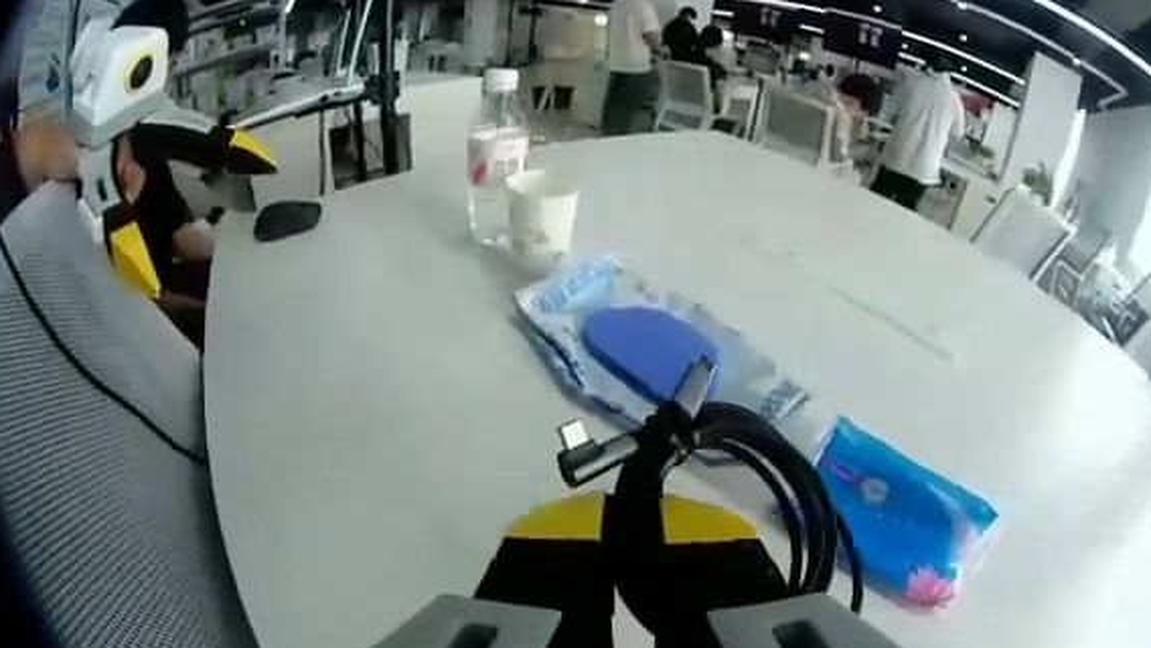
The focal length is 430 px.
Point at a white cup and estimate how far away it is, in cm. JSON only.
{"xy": [542, 248], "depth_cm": 36.1}
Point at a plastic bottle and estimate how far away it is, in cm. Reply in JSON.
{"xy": [497, 138], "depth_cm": 35.6}
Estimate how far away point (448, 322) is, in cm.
31.2
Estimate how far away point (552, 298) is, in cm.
32.7
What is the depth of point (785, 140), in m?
2.19
